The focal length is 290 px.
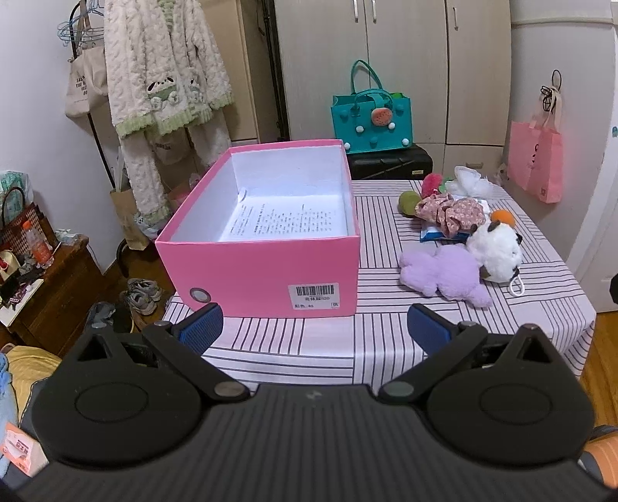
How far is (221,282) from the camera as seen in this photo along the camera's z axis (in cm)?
28.3

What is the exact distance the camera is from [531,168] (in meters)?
0.855

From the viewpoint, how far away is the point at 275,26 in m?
0.918

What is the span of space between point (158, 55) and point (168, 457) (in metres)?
1.061

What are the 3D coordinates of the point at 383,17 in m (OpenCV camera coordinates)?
(0.281, -0.865, 0.861)

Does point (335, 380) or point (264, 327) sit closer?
point (335, 380)

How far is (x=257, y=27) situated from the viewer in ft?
3.574

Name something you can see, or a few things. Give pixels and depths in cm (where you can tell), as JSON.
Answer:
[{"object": "green ball", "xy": [408, 201]}, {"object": "floral cloth", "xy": [450, 211], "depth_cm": 36.1}, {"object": "purple plush", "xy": [444, 276], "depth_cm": 30.6}, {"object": "striped table", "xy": [386, 348], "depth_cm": 27.1}, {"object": "white panda plush", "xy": [494, 251], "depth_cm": 29.2}, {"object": "open pink box", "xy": [267, 270], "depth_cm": 26.8}]

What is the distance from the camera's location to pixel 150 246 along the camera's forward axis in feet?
5.184

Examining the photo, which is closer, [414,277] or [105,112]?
[414,277]

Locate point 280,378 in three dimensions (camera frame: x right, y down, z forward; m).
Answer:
(-0.031, 0.141, 0.267)

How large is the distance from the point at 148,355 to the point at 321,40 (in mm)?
1180

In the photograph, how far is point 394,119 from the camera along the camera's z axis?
3.151 feet

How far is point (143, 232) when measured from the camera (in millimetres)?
1228

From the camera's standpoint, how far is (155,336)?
0.081 metres

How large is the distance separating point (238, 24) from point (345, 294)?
1239 mm

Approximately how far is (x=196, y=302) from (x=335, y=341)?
162 mm

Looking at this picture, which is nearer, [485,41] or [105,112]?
[485,41]
